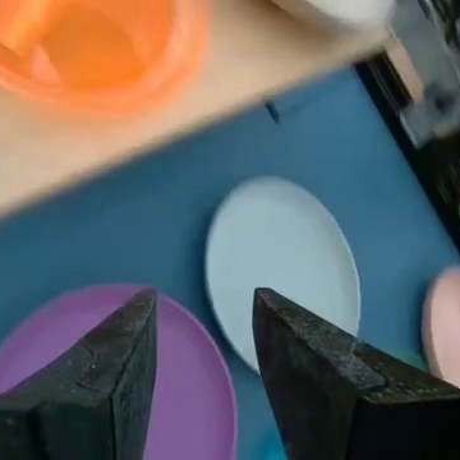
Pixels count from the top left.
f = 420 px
Picture the camera frozen in place: which way must the translucent orange plate at (97, 56) move to reach the horizontal centre of the image? Answer in JSON. -> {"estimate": "right"}
Using the white plate at (279, 249) as the origin, is the purple plate at (193, 415) up or down along the image's vertical axis? Answer in JSON. -> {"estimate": "down"}
Which horizontal direction in the frame leads the purple plate at (193, 415) to the white plate at (279, 249)? Answer in JSON. -> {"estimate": "right"}
Would a robot that picked up the white plate at (279, 249) and carried it to the translucent orange plate at (97, 56) need to move it farther from the camera or closer to the camera? Answer in JSON. -> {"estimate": "closer"}
To reach the purple plate at (193, 415) in this image, which way should the translucent orange plate at (97, 56) go vertically? Answer in JSON. -> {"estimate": "down"}
